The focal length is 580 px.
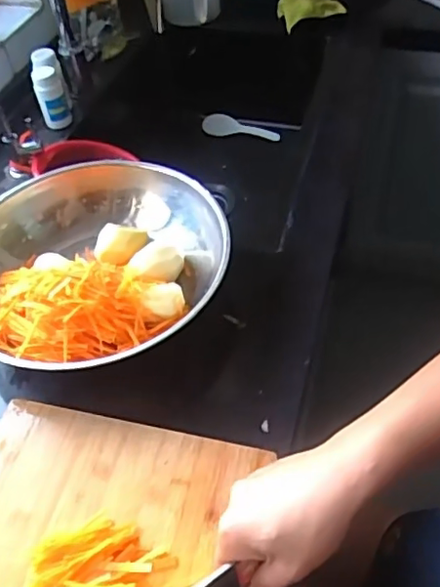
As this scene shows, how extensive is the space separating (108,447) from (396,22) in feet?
3.406

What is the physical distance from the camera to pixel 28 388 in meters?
0.627

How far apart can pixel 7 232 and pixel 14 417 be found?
0.244 metres

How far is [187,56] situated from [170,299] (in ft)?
2.322

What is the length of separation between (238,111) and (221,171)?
0.185 metres

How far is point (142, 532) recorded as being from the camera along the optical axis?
49.8 centimetres

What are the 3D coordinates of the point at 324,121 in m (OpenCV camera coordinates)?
(0.167, -0.276, 0.921)

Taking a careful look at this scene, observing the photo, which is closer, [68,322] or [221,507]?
[221,507]

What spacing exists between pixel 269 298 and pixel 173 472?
9.58 inches

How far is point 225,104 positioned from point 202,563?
990mm

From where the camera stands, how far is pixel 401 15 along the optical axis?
119.3 centimetres

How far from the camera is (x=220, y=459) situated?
0.532 m

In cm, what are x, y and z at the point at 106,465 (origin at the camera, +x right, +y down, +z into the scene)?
(-10.3, 15.5, 53.8)

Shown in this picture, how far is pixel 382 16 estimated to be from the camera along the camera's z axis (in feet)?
3.922

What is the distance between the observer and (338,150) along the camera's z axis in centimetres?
86.8

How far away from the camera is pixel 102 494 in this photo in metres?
0.521

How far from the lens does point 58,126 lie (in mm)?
928

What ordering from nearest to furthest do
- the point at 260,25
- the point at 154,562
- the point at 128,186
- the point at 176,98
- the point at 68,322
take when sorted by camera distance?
1. the point at 154,562
2. the point at 68,322
3. the point at 128,186
4. the point at 260,25
5. the point at 176,98

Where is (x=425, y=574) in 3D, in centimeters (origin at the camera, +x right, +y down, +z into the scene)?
(19.9, 27.1, 57.3)

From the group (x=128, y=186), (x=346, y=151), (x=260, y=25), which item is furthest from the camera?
(x=260, y=25)

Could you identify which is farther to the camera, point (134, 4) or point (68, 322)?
point (134, 4)

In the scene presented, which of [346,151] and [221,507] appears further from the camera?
[346,151]

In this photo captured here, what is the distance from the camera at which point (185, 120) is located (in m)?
1.311
